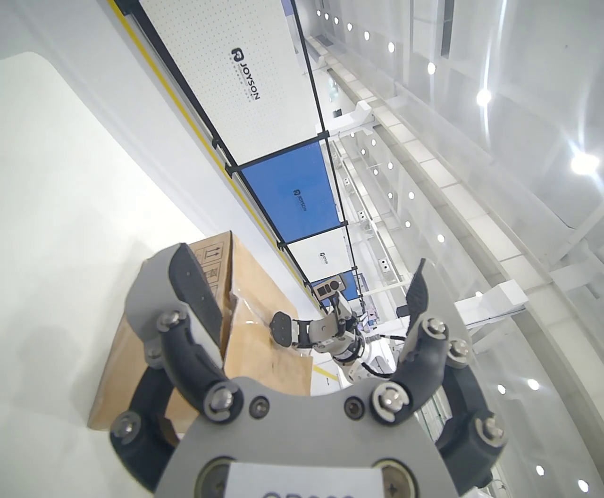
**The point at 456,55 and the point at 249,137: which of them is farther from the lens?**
point at 456,55

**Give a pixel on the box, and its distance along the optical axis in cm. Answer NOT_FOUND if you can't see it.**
264,326, 36 cm

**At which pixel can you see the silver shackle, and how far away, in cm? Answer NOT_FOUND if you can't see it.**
NOT_FOUND

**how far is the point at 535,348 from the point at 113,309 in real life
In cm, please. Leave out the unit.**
648

